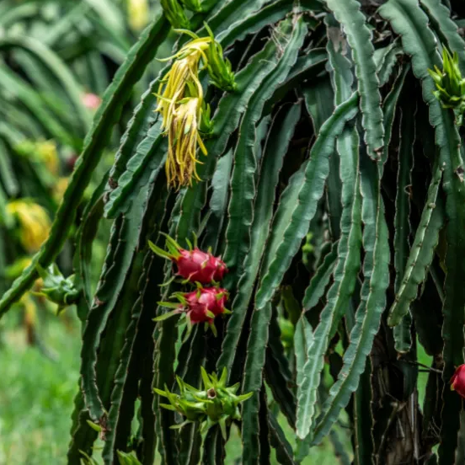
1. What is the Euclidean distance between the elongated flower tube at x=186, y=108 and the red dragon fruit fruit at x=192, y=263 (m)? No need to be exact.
roughly 0.23 m
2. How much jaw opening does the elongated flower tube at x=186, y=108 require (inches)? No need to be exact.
3 in, roughly.
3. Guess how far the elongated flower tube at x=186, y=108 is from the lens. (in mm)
Its depth is about 1977 mm.
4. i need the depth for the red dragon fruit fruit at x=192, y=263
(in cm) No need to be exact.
Approximately 198 cm.
